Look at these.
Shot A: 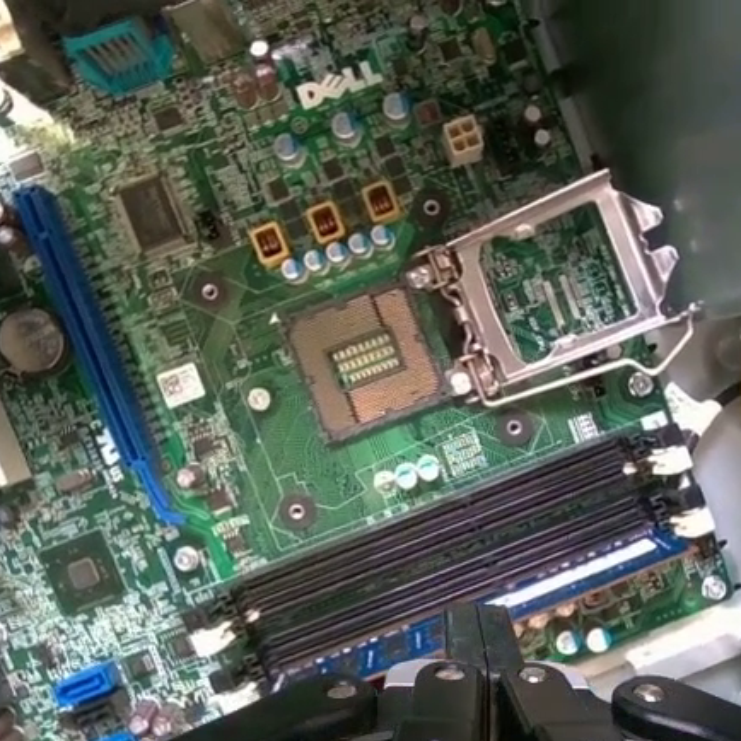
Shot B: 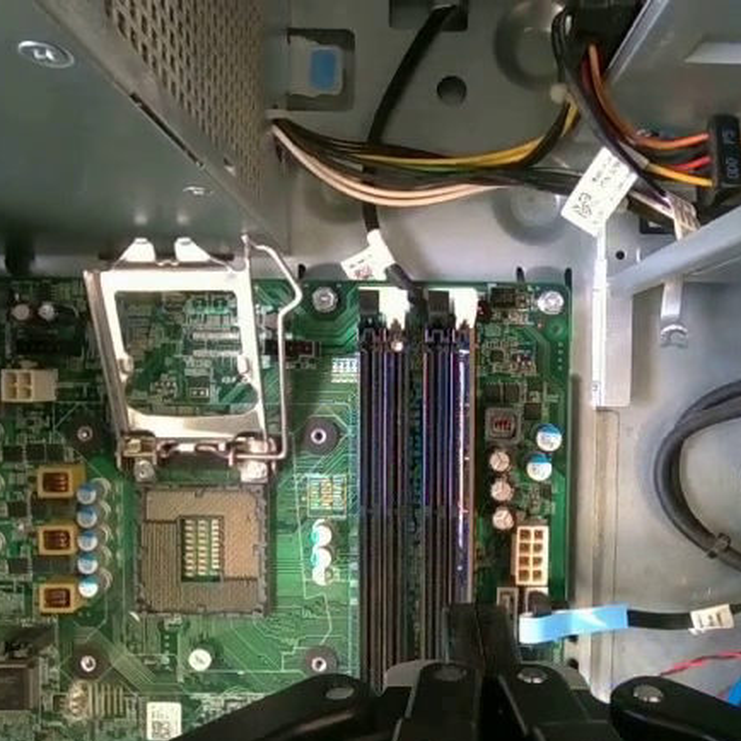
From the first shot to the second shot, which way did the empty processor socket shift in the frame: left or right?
left
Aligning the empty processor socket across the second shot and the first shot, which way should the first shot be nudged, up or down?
down
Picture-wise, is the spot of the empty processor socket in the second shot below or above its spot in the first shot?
below
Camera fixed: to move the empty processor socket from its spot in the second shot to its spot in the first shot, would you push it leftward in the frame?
no
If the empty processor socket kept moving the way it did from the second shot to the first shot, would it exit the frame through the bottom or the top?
the top
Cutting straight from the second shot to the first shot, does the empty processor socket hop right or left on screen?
right
